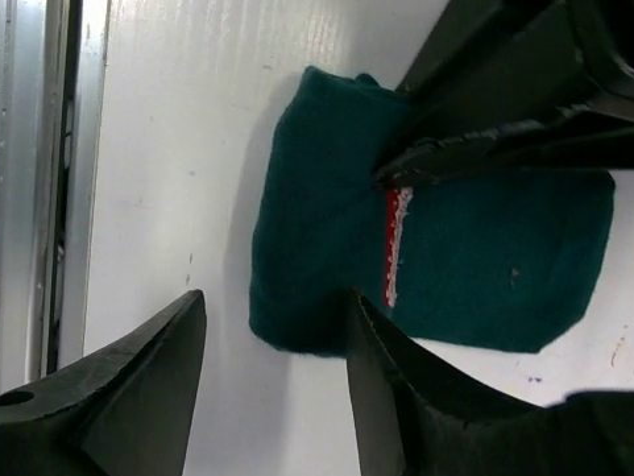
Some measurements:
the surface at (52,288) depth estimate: 170 mm
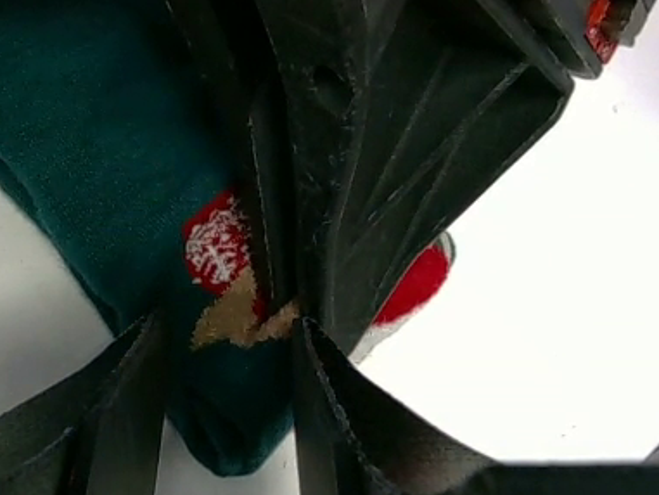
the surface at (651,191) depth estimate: 318 mm
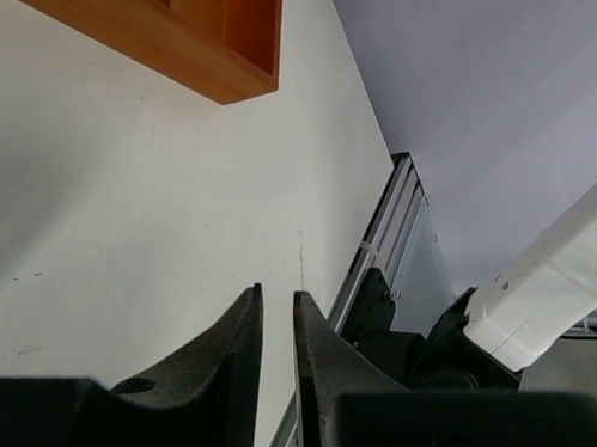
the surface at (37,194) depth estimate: 220 mm
